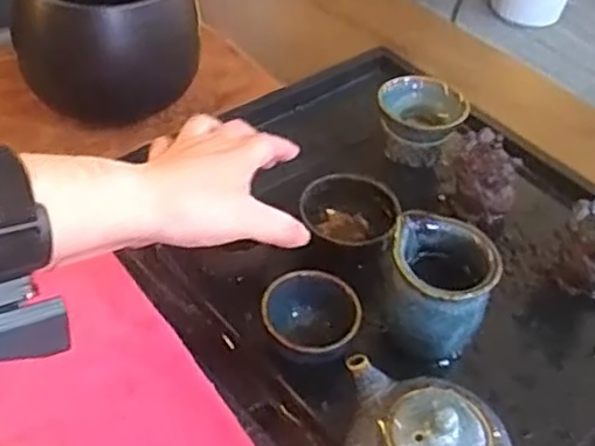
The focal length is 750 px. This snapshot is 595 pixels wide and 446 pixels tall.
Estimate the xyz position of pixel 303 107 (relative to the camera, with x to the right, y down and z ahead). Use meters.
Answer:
(0.006, -0.108, 0.699)

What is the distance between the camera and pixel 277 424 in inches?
19.22

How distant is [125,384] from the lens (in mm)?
452

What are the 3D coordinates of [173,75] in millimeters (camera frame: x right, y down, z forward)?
(-102, -121, 615)

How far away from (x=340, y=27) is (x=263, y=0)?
0.094 metres

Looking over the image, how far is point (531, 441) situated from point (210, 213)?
0.808 ft

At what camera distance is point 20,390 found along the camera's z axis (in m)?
0.444

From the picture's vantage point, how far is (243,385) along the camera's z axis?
50.0 centimetres

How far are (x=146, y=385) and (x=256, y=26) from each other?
1.594ft

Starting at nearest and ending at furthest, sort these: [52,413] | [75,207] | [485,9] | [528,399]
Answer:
[75,207] < [52,413] < [528,399] < [485,9]

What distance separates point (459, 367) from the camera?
504 mm

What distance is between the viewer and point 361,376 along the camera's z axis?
0.426 m

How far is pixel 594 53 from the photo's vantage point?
1.777 metres

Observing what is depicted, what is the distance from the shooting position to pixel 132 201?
0.403 m

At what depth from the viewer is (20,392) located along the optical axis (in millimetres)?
443

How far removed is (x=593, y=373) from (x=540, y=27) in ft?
5.012

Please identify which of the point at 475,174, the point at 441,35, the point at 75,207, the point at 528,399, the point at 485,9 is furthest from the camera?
the point at 485,9

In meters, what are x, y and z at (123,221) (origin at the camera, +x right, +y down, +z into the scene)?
(-0.093, -0.001, 0.401)

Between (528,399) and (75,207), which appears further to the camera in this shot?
(528,399)

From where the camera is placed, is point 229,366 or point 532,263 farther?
point 532,263

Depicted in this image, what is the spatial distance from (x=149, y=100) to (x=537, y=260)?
34.1cm

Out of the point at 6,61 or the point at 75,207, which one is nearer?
the point at 75,207

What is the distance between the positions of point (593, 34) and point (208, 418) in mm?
1692
